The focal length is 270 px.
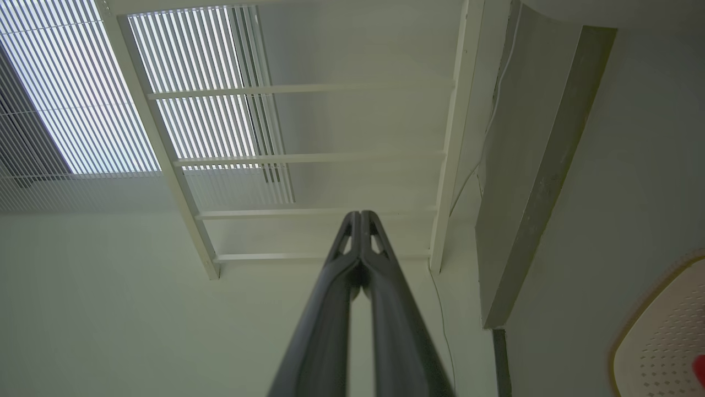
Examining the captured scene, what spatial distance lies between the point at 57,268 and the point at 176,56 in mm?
1069

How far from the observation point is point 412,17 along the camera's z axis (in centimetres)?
79.5

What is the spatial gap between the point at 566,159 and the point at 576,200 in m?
0.097

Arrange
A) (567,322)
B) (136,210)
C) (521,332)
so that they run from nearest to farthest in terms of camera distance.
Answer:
(567,322) < (521,332) < (136,210)

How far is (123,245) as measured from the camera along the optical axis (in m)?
1.081

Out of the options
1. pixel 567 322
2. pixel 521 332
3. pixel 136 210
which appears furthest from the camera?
pixel 136 210

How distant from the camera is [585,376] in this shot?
57.7cm

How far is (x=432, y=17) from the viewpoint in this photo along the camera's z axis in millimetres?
794

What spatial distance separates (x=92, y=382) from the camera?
0.926 metres

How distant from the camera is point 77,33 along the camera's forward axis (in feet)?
2.760

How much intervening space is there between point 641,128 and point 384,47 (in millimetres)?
666

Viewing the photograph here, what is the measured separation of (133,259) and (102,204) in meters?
0.342

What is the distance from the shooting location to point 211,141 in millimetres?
866

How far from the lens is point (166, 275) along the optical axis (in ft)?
3.405

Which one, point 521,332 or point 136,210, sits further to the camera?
point 136,210

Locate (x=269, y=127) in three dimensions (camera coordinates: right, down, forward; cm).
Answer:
(-26.8, -22.6, 85.9)

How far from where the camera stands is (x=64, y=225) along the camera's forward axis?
1.117 m

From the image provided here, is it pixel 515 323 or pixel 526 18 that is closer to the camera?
pixel 526 18

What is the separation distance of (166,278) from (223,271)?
9.31 inches

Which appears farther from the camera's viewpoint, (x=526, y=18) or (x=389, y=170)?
(x=389, y=170)

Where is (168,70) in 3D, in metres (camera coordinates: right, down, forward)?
(-0.539, -0.373, 0.763)

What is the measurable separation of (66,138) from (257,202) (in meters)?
0.837

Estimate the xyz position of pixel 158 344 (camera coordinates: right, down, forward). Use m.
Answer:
(-0.717, 0.539, 0.960)
